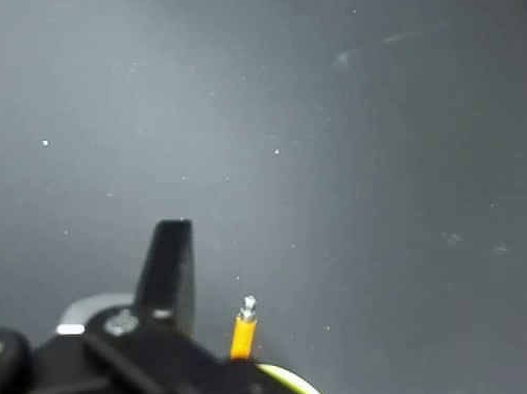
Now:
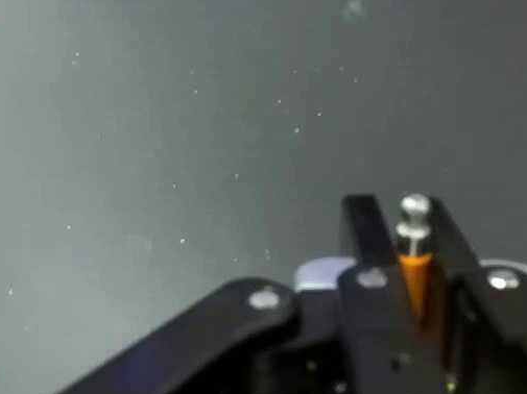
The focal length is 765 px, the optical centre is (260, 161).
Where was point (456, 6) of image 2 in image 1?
[422, 72]
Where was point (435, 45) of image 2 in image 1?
[396, 102]
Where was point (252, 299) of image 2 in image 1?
on the gripper
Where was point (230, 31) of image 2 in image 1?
[247, 64]
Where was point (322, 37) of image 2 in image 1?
[314, 80]
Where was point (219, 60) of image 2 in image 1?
[234, 87]
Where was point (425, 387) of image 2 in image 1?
on the gripper
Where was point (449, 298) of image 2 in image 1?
on the gripper
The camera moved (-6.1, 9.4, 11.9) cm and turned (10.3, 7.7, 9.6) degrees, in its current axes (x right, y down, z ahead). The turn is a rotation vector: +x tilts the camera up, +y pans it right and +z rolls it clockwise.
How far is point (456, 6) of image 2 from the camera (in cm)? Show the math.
Same point in image 1: (422, 72)
Lens distortion: small
Corrected for the turn = (422, 72) rotated by (-10.3, -7.7, -9.6) degrees = (311, 193)
Disparity in y = 193 - 6 = 187 px
Pixels from centre = 193 - 161 = 32 px
Depth = (focal length × move down - pixels from centre × move ahead) / disparity = (765 × 9.4 - 32 × 11.9) / 187 = (7191 - 380.8) / 187 = 6810.2 / 187 = 36.4 cm
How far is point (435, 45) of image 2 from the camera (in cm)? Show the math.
Same point in image 1: (396, 102)
Lens distortion: small
Corrected for the turn = (396, 102) rotated by (-10.3, -7.7, -9.6) degrees = (292, 226)
Disparity in y = 226 - 45 = 181 px
Pixels from centre = 226 - 161 = 65 px
Depth = (focal length × move down - pixels from centre × move ahead) / disparity = (765 × 9.4 - 65 × 11.9) / 181 = (7191 - 773.5) / 181 = 6417.5 / 181 = 35.5 cm
